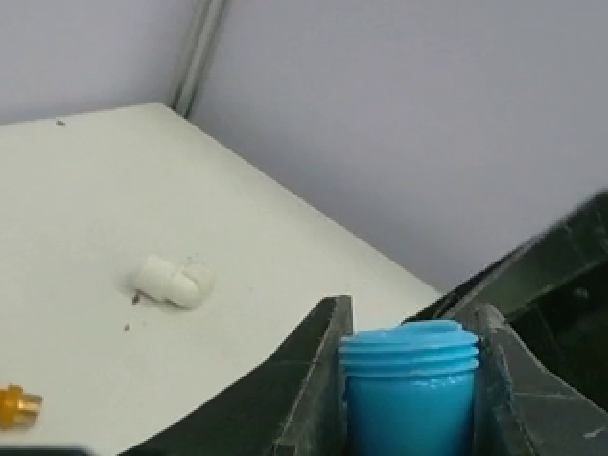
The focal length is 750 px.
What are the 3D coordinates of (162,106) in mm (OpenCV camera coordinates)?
(-186, -162, 1031)

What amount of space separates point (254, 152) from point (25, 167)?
13.23 inches

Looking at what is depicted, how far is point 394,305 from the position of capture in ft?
2.71

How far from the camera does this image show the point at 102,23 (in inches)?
35.27

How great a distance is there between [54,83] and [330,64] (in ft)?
1.06

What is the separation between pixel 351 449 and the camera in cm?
11.1

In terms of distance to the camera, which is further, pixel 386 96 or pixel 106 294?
pixel 386 96

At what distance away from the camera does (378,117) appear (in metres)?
0.93

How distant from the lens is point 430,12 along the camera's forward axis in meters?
0.86

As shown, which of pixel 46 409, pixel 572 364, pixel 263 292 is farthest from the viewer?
pixel 263 292

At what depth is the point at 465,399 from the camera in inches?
4.24

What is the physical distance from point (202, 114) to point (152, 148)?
0.17 m

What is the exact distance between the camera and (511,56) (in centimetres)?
82.4

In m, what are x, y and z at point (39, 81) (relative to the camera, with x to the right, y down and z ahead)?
(-0.290, -0.162, 0.871)

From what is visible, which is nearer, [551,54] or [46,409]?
[46,409]

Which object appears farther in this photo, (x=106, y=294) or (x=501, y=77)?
(x=501, y=77)

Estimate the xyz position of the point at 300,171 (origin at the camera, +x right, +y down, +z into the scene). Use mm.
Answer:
(-3, -76, 1017)

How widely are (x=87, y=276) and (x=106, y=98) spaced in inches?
14.19

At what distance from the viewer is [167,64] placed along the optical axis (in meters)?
1.03

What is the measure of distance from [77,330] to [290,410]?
22.11 inches

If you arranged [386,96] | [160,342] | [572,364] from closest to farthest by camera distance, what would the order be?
[572,364] < [160,342] < [386,96]

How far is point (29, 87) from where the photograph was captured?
0.86 m
